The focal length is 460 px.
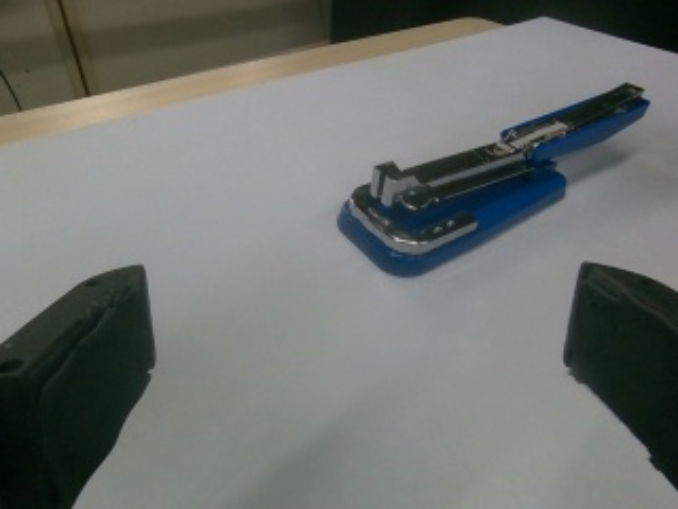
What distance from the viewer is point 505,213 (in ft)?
0.800

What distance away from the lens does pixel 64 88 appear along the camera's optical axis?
1.233m

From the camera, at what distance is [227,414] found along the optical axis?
0.521 ft

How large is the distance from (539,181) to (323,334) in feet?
0.524

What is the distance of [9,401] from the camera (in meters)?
0.055

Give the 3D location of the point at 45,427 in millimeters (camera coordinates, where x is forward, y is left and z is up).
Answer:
(58, 39, -23)

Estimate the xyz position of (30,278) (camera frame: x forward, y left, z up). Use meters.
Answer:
(0.198, 0.139, -0.011)

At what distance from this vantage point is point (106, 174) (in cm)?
26.2

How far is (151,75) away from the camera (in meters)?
1.392

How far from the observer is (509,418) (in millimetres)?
167

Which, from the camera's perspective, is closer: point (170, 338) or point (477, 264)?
point (170, 338)

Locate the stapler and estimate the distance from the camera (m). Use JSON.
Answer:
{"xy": [486, 181], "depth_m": 0.239}

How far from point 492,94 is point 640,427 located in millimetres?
349

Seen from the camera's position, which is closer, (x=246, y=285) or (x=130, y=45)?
(x=246, y=285)

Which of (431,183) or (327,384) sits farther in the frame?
(431,183)

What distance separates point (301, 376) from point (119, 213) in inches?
5.44

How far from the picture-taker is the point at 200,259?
0.705 ft

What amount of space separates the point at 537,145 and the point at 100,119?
0.320 m
